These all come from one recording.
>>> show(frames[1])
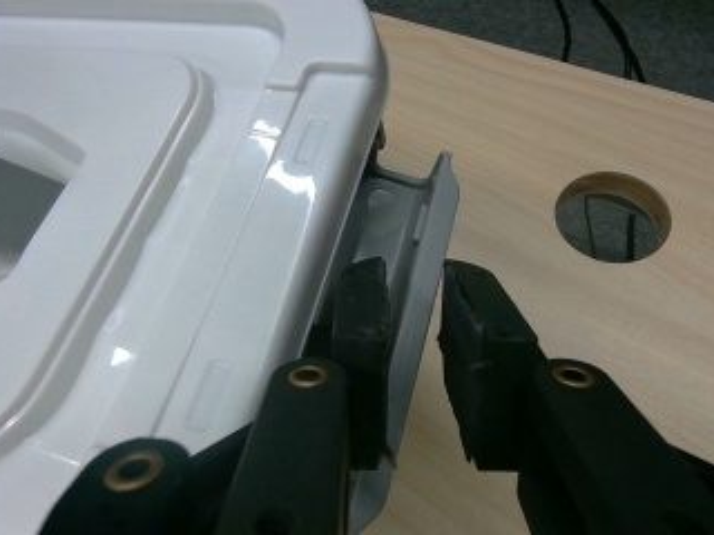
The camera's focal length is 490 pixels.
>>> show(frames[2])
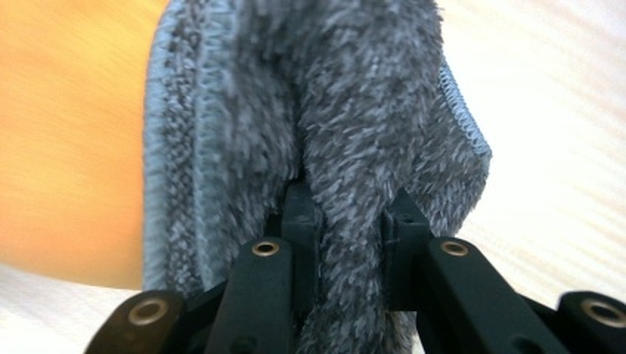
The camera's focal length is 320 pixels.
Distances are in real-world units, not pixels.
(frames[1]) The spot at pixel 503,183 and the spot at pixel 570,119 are 54 mm apart.
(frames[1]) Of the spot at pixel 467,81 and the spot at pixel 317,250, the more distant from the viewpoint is the spot at pixel 467,81.
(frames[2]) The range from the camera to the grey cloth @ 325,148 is 78 mm.
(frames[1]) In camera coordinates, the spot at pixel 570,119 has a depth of 250 mm.
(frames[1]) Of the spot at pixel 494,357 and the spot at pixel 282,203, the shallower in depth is the spot at pixel 494,357.
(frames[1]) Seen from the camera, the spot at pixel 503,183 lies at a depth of 239 mm.
